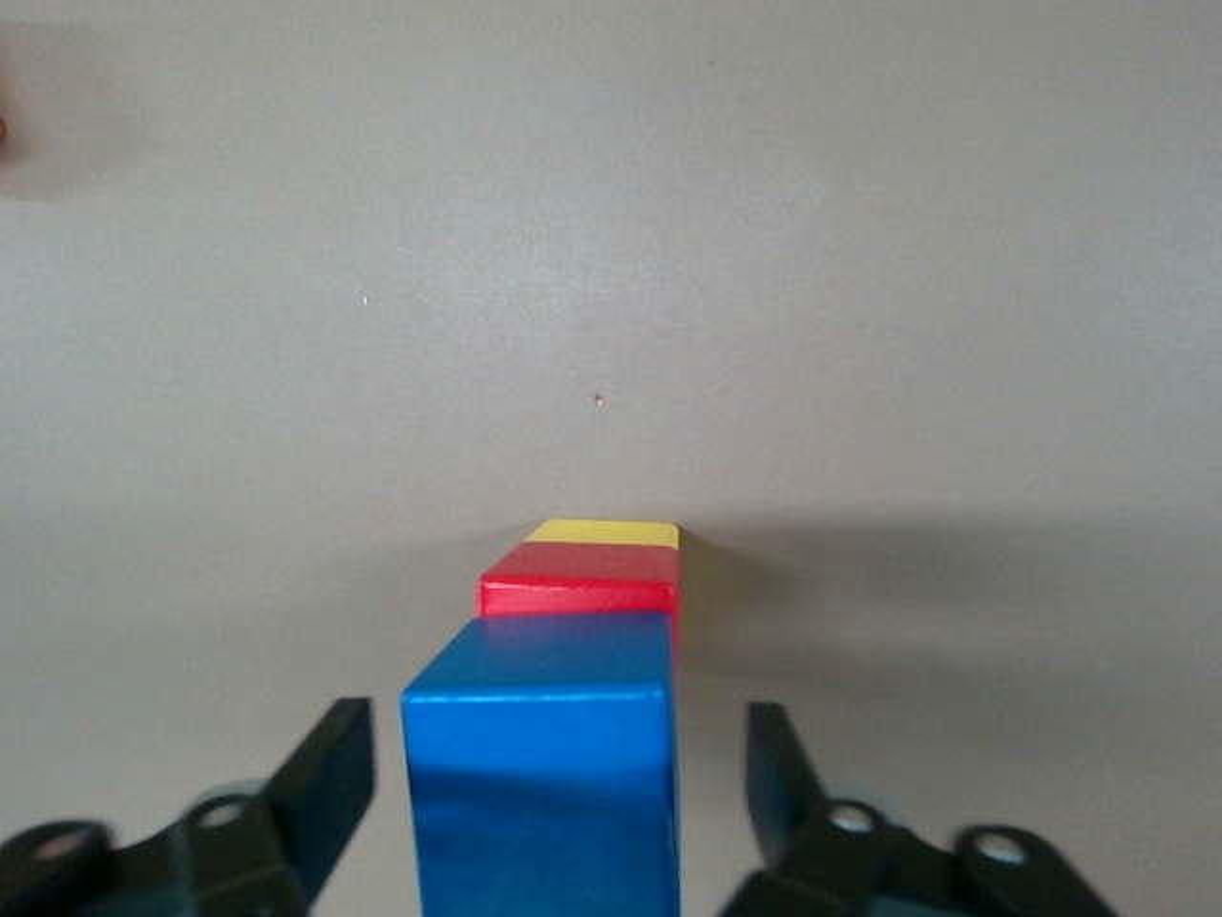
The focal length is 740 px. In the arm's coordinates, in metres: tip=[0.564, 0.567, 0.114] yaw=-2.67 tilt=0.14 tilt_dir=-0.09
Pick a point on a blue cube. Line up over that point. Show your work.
Blue cube: pixel (545, 765)
Going straight down, the gripper lands at: (567, 730)
Gap right in the picture ≈ 0.002 m
Gap up in the picture ≈ 0.007 m, ignoring height (the point only appears below the landing spot because of the viewpoint)
Picture right, in the arm's axes = (cos(yaw), sin(yaw)) = (cos(-2.67), sin(-2.67)) = (-0.891, -0.454)
Picture up, in the arm's axes = (-sin(yaw), cos(yaw)) = (0.454, -0.891)
Move = gap right × picture right + gap up × picture up = 0.002 × (-0.891, -0.454) + 0.007 × (0.454, -0.891) = (0.001, -0.007) m
New position = tip + move = (0.564, 0.567) + (0.001, -0.007) = (0.565, 0.560) m
Length of the move = √(0.001² + (-0.007)²) = 0.007 m
Lined up to begin with (within 0.02 m)? 0.007 < 0.02, so yes
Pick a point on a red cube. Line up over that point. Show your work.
Red cube: pixel (579, 574)
Going straight down, the gripper lands at: (567, 730)
Gap right in the picture ≈ 0.000 m
Gap up in the picture ≈ 0.030 m
Picture right, in the arm's axes = (cos(yaw), sin(yaw)) = (cos(-2.67), sin(-2.67)) = (-0.891, -0.454)
Picture up, in the arm's axes = (-sin(yaw), cos(yaw)) = (0.454, -0.891)
Move = gap right × picture right + gap up × picture up = 0.000 × (-0.891, -0.454) + 0.030 × (0.454, -0.891) = (0.014, -0.027) m
New position = tip + move = (0.564, 0.567) + (0.014, -0.027) = (0.578, 0.540) m
Length of the move = √(0.014² + (-0.027)²) = 0.030 m
Lined up to begin with (within 0.02 m)? 0.030 ≥ 0.02, so no
